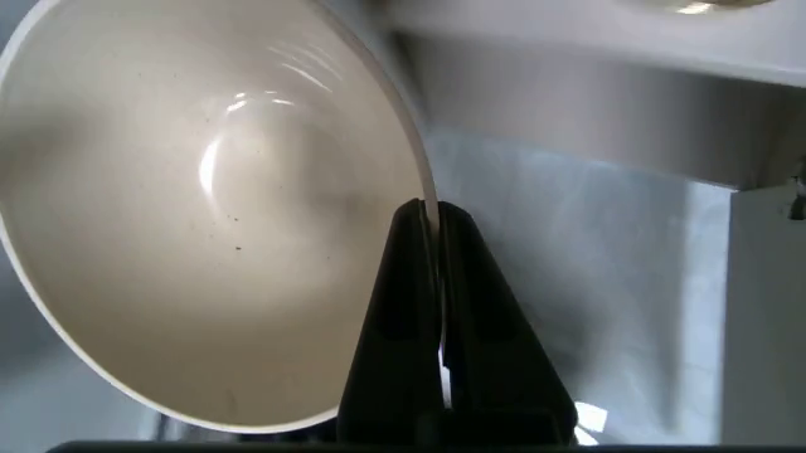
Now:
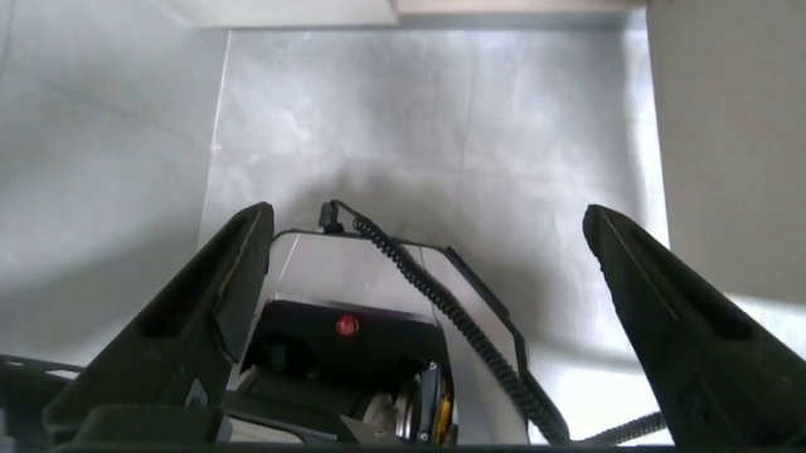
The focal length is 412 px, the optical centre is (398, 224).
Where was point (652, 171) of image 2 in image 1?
[699, 332]
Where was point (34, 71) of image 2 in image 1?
out of view
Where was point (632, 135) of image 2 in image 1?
[682, 287]
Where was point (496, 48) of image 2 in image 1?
[541, 160]
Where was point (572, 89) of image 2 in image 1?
[621, 223]
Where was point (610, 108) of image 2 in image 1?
[661, 252]
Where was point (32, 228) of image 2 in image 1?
out of view
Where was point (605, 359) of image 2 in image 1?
out of view
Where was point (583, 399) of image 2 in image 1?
out of view
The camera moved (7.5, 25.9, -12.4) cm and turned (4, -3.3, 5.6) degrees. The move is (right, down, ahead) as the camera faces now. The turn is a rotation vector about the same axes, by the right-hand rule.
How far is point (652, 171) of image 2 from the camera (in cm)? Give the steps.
Match in image 1: (699, 332)
Lens distortion: small
Without the rotation = (699, 332) rotated by (-4, 3.3, -5.6) degrees = (755, 336)
Disparity in y = 336 - 171 = 165 px
Pixels from centre = 336 - 224 = 112 px
Depth = (focal length · move down - pixels from centre · move ahead) / disparity = (412 · 25.9 - 112 · (-12.4)) / 165 = (10670.8 - (-1388.8)) / 165 = 12059.6 / 165 = 73.1 cm
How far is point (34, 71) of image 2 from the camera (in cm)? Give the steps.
Match in image 1: out of view, so can't triangulate
Depth ≈ 61.2 cm
